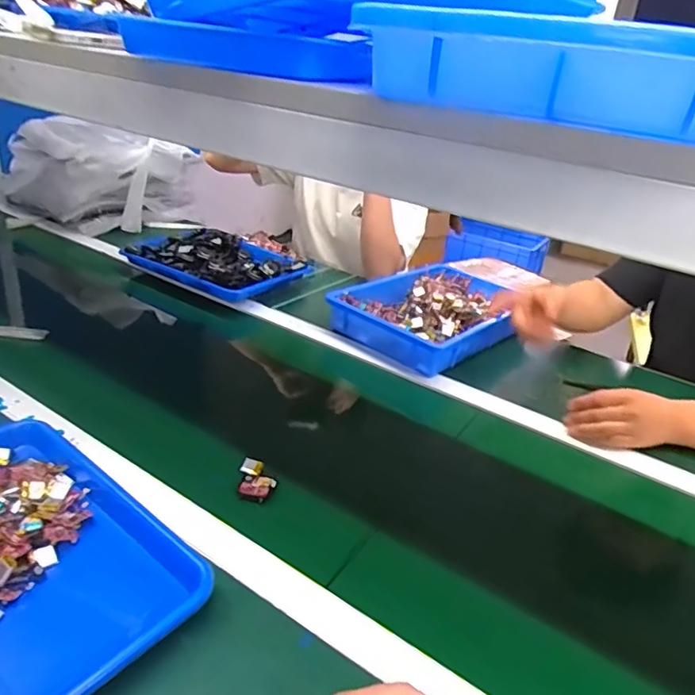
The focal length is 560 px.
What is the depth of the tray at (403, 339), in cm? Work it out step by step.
Edges: (331, 330), (498, 285)
Physical size ≈ 32.1 cm
Apparent size = √((498 - 331)² + (330 - 285)²) = 173 px
Distance from the camera = focal length × physical size / apparent size = 560 × 32.1 / 173 = 103.9 cm
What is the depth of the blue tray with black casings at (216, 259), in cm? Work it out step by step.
Edges: (121, 250), (312, 268)
Physical size ≈ 40.7 cm
Apparent size = √((312 - 121)² + (268 - 250)²) = 192 px
Distance from the camera = focal length × physical size / apparent size = 560 × 40.7 / 192 = 118.7 cm
